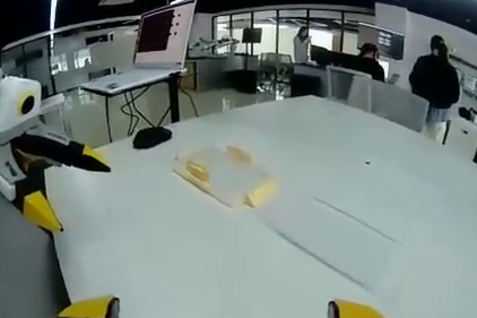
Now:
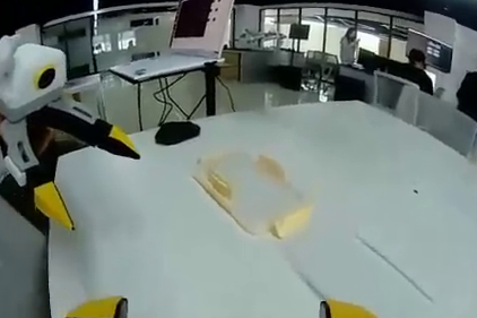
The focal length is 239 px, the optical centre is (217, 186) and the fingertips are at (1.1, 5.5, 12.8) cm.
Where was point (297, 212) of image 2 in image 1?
[263, 186]
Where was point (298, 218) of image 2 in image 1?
[266, 191]
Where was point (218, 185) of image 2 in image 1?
[197, 172]
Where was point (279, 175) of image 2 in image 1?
[246, 160]
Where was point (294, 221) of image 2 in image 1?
[262, 193]
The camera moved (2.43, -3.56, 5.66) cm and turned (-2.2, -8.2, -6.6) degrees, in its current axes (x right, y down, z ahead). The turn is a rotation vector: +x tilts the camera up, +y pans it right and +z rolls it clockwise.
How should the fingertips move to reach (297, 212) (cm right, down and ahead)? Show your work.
Match in image 1: (263, 186)
Lens distortion: small
Without the rotation = (263, 186) rotated by (2.2, 8.2, 6.6) degrees = (300, 184)
Disparity in y = 184 - 212 = -28 px
Pixels from centre = 184 - 186 = -2 px
Depth = (focal length × move down - pixels from centre × move ahead) / disparity = (239 × (-3.56) - (-2) × 5.66) / (-28) = (-850.84 - (-11.32)) / (-28) = -839.52 / (-28) = 30.0 cm
Right of the camera ≈ 10.5 cm
Down from the camera ≈ 3.5 cm
Offset = (right, down, depth) - fingertips = (10.5, 3.5, 30.0) - (1.1, 5.5, 12.8) = (9.4, -2.0, 17.2) cm
Between the fingers? no
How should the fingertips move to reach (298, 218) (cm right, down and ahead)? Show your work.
Match in image 1: (266, 191)
Lens distortion: too large to triangulate
Depth ≈ 28.8 cm
Right of the camera ≈ 10.3 cm
Down from the camera ≈ 4.1 cm
Offset = (right, down, depth) - fingertips = (10.3, 4.1, 28.8) - (1.1, 5.5, 12.8) = (9.2, -1.4, 16.0) cm
Between the fingers? no
